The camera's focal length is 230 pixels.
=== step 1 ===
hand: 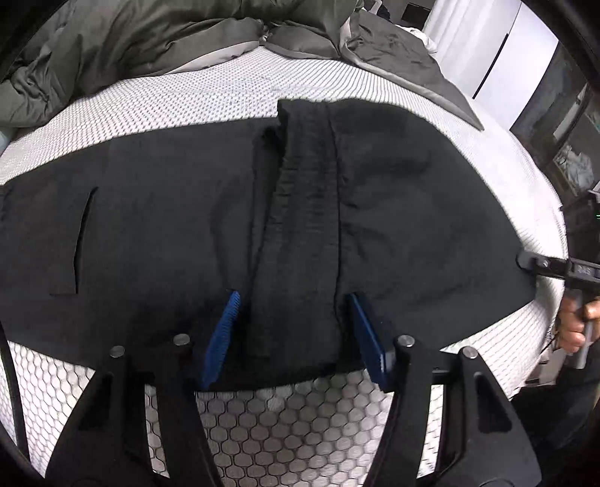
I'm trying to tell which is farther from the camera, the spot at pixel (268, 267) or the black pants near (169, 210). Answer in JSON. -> {"value": "black pants near (169, 210)"}
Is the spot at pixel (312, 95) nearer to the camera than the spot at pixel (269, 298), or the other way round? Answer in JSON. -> {"value": "spot at pixel (269, 298)"}
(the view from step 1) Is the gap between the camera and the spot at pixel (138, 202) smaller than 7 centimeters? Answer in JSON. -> {"value": false}
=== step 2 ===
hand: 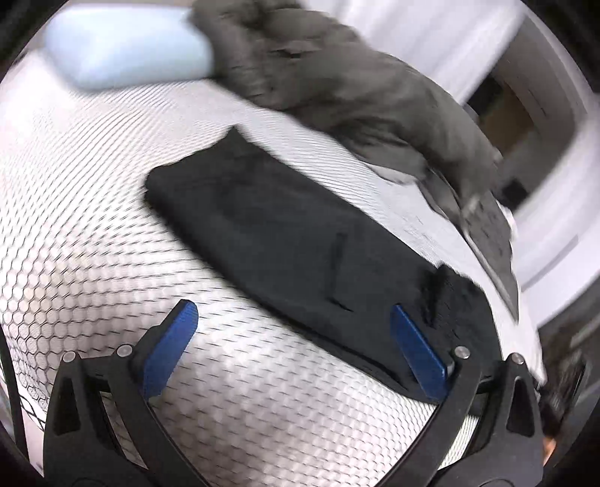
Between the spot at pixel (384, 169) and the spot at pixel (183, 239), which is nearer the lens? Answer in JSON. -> {"value": "spot at pixel (183, 239)"}
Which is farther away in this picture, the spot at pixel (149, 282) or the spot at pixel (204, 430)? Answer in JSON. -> {"value": "spot at pixel (149, 282)"}
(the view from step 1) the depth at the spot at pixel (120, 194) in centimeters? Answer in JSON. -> {"value_cm": 15.8}
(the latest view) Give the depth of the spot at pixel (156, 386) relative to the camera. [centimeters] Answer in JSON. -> {"value_cm": 6.0}
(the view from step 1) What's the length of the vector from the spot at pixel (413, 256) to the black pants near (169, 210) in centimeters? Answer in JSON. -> {"value_cm": 18.6}
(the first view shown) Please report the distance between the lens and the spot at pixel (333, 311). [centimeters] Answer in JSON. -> {"value_cm": 12.1}
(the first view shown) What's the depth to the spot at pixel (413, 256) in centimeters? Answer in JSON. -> {"value_cm": 14.6}
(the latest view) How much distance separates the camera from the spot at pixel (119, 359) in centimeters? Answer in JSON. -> {"value_cm": 5.4}
